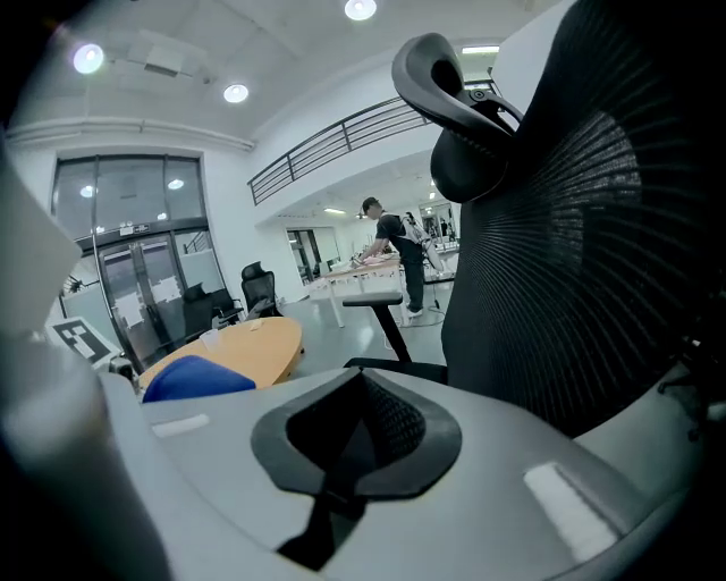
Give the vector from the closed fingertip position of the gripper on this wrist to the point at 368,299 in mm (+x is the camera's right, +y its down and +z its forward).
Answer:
(27, 0, 522)

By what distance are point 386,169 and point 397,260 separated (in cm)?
227.6

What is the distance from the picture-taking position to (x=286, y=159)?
333.3 cm

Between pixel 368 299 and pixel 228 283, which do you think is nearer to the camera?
pixel 368 299

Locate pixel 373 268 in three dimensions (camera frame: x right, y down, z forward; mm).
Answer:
(121, -176, 1856)

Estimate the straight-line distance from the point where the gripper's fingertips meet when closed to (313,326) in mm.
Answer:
2720

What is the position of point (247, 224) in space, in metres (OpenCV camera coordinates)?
(-3.023, -1.592, 3.897)

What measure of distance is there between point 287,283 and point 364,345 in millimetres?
4061

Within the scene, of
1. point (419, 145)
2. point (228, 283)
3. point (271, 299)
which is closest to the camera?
point (271, 299)

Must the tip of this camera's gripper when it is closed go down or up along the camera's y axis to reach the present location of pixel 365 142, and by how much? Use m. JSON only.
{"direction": "up", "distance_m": 2.764}

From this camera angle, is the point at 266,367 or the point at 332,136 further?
the point at 332,136

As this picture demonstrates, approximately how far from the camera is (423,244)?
6.084 ft

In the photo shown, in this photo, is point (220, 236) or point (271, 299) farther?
point (220, 236)

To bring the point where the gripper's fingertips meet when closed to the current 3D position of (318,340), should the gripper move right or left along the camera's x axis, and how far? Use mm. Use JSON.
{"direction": "left", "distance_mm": 571}

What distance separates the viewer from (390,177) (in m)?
3.508

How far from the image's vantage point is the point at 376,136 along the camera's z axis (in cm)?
263.7

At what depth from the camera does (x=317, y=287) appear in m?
6.079

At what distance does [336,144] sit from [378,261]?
278.0 centimetres

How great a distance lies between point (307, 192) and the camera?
10.851ft

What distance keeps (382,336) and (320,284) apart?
4.776m

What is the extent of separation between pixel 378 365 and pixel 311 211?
5245mm

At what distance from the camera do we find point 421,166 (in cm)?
308.0

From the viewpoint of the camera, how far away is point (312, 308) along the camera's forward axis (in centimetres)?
369.7

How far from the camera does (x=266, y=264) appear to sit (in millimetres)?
4370

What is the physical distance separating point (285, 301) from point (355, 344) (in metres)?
3.742

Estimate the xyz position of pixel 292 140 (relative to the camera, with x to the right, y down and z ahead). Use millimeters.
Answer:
(-1665, -3411, 3174)

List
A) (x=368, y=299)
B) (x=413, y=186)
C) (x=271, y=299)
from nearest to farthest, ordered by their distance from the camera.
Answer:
(x=368, y=299) → (x=271, y=299) → (x=413, y=186)
